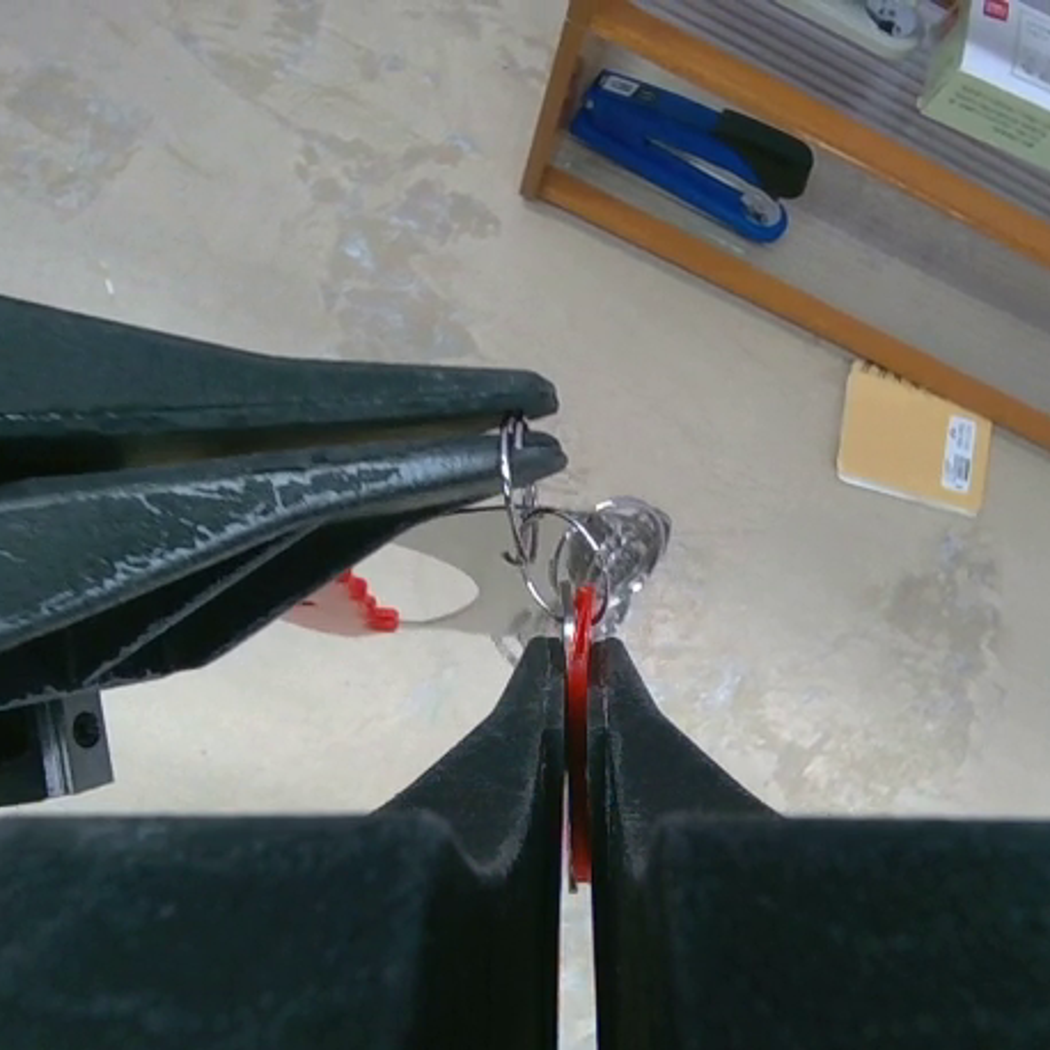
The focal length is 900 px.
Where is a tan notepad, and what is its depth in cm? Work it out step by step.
Location: (913, 439)
Edge pixels: (900, 496), (928, 391)
Apparent size = √((928 − 900)² + (496 − 391)²) = 109 px
Actual size ≈ 7.5 cm
Distance from the camera = focal length × actual size / apparent size = 900 × 7.5 / 109 = 61.9 cm
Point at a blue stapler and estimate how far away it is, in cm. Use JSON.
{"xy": [688, 143], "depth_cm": 55.7}
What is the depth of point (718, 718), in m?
0.528
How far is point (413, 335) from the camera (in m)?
0.535
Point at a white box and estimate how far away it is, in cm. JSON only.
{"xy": [1039, 76], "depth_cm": 43.6}
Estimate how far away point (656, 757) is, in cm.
9.3
